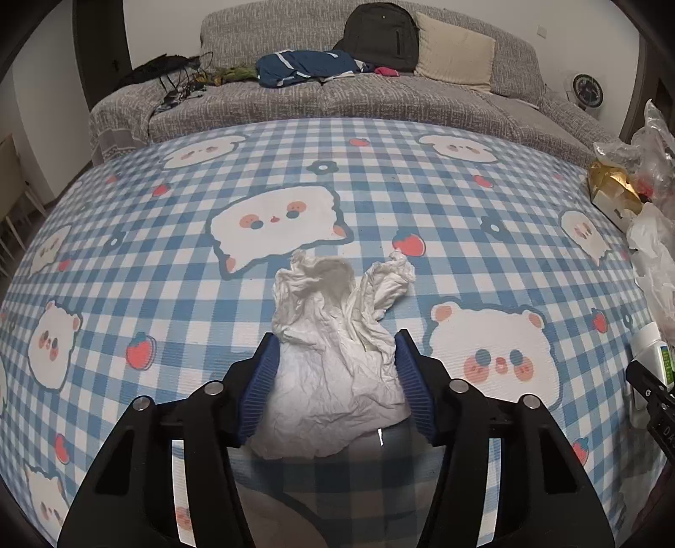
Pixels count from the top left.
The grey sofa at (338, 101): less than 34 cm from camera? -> No
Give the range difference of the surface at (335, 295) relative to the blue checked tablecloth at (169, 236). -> About -4.7 cm
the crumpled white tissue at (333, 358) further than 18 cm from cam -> No
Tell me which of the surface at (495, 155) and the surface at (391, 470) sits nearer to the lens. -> The surface at (391, 470)
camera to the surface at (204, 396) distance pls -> About 6.8 cm
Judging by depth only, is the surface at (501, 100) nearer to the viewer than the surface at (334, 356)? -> No
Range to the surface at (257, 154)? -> About 25.1 cm
